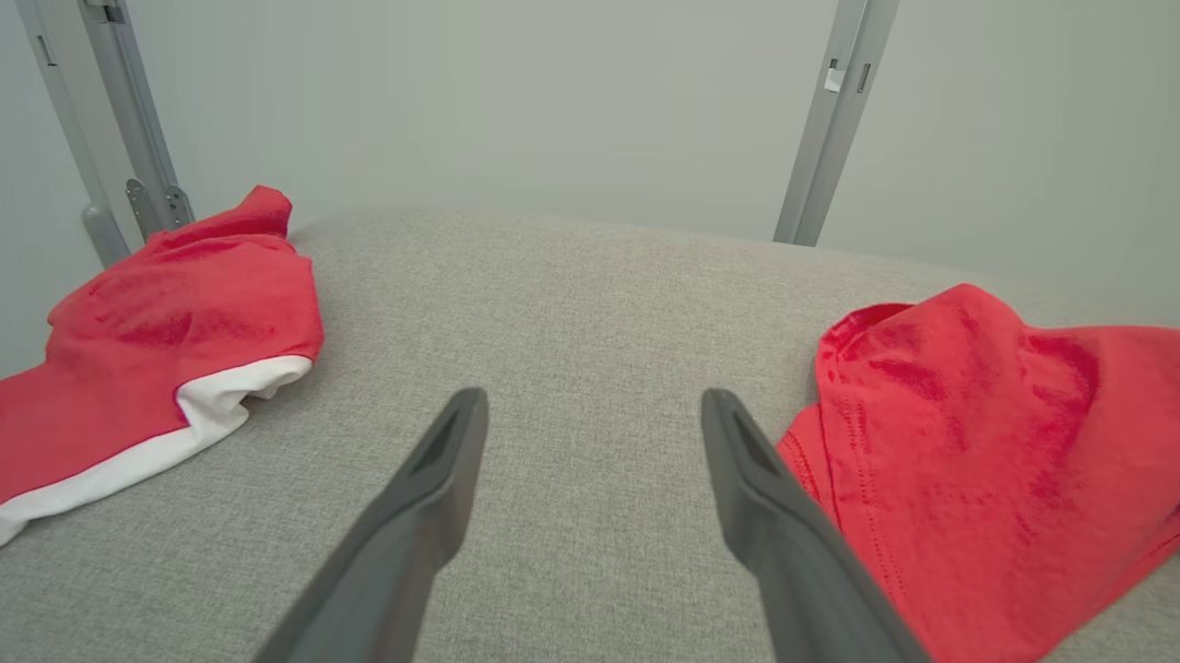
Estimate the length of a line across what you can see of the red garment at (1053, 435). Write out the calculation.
Real size ≈ 14.9 cm
Opposite edges: (973, 288), (1135, 584)
Apparent size = √((1135 - 973)² + (584 - 288)²) = 337 px
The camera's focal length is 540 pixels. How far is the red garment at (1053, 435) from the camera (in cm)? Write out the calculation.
Depth = focal length · real size / apparent size = 540 · 14.9 / 337 = 23.9 cm
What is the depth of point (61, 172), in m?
0.72
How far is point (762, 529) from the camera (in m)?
0.08
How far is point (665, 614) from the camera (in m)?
0.20
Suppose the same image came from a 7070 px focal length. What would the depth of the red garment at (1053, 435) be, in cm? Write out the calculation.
Depth = focal length · real size / apparent size = 7070 · 14.9 / 337 = 312.6 cm
